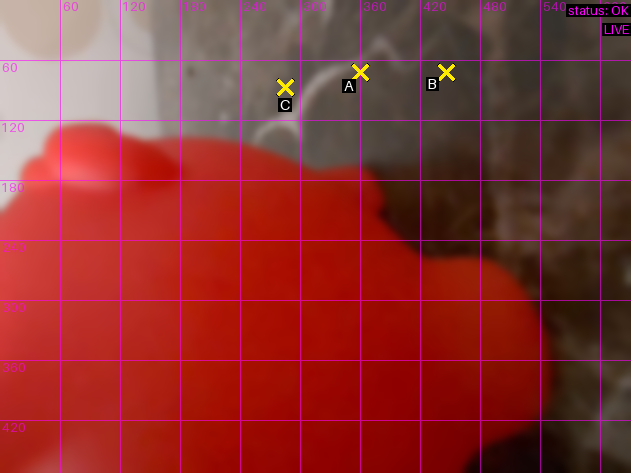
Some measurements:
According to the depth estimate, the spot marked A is 13.4 cm from the camera.
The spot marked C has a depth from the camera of 17.7 cm.
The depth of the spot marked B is 10.7 cm.
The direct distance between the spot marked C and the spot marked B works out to 8.1 cm.
